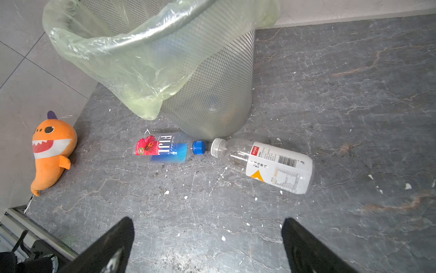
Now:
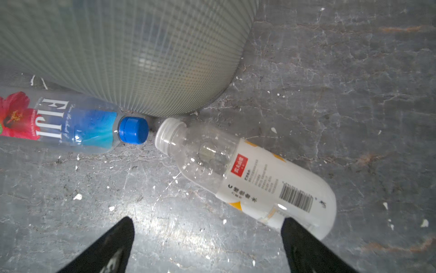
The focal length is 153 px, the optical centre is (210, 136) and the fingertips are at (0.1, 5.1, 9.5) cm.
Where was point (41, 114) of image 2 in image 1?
[161, 142]
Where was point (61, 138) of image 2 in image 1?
[169, 151]
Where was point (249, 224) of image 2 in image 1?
[273, 199]
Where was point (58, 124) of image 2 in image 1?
[168, 145]
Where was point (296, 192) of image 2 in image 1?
[286, 158]
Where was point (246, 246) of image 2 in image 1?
[273, 214]
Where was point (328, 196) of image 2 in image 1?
[306, 159]
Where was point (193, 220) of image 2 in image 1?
[235, 200]
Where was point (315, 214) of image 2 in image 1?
[299, 168]
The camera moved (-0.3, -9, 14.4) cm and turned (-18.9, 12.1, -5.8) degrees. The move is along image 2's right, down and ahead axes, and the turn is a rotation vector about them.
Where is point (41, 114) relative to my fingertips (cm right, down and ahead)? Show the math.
Match in image 1: (161, 142)
Lens distortion: small
Corrected for the turn = (161, 142) rotated by (18.9, -12.1, 5.8) degrees = (121, 80)
Parallax in x = 121 - 41 = 80 px
Pixels from centre = 121 - 210 = -89 px
Depth = (focal length * move right - pixels from centre * move ahead) / parallax = (153 * (-0.3) - (-89) * 14.4) / 80 = (-45.9 - (-1281.6)) / 80 = 1235.7 / 80 = 15.4 cm
Right of the camera = (x - centre x) * depth / focal length = (41 - 210) * 15.4 / 153 = -17.0 cm
Down from the camera = (y - centre y) * depth / focal length = (114 - 136) * 15.4 / 153 = -2.2 cm
From the fingertips = (right, down, depth) - fingertips = (-17.0, -2.2, 15.4) - (0.1, 5.1, 9.5) = (-17.1, -7.3, 5.9) cm
Between the fingers? no
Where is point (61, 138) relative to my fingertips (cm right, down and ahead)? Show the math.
Match in image 1: (169, 151)
Lens distortion: small
Corrected for the turn = (169, 151) rotated by (18.9, -12.1, 5.8) degrees = (131, 92)
Parallax in x = 131 - 61 = 70 px
Pixels from centre = 131 - 210 = -79 px
Depth = (focal length * move right - pixels from centre * move ahead) / parallax = (153 * (-0.3) - (-79) * 14.4) / 70 = (-45.9 - (-1137.6)) / 70 = 1091.7 / 70 = 15.6 cm
Right of the camera = (x - centre x) * depth / focal length = (61 - 210) * 15.6 / 153 = -15.2 cm
Down from the camera = (y - centre y) * depth / focal length = (138 - 136) * 15.6 / 153 = 0.2 cm
From the fingertips = (right, down, depth) - fingertips = (-15.2, 0.2, 15.6) - (0.1, 5.1, 9.5) = (-15.3, -4.9, 6.1) cm
Between the fingers? no
